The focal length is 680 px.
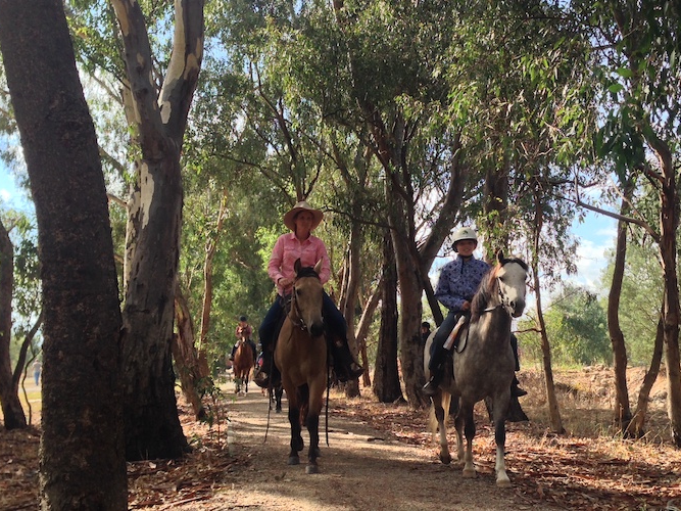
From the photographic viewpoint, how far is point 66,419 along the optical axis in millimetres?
4376

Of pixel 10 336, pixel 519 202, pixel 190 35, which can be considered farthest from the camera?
pixel 10 336

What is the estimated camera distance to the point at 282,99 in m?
18.2

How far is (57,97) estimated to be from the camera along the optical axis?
15.3ft

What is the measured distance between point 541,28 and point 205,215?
58.2 feet

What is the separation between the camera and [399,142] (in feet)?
54.5

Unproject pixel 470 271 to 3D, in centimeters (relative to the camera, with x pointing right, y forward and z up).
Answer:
(157, 816, -19)

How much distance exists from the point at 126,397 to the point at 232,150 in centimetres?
1127

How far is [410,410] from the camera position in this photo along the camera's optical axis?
1629cm

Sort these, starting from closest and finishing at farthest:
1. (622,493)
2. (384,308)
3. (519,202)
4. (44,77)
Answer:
(44,77) → (622,493) → (519,202) → (384,308)

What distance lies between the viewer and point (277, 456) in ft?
29.2

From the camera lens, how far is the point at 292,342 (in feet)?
25.7

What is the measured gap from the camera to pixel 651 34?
505 cm

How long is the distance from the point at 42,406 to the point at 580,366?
127 feet

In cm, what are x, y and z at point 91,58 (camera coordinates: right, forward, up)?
(-456, 1305, 362)

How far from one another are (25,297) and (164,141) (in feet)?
27.9

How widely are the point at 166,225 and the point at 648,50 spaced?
604cm

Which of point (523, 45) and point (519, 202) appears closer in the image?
point (523, 45)

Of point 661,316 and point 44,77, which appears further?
point 661,316

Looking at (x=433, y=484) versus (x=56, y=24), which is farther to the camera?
(x=433, y=484)

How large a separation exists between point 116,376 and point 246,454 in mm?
4855

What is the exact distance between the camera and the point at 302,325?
25.1 feet

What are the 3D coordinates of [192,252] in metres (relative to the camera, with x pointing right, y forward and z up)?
(-6.34, 30.17, 0.11)
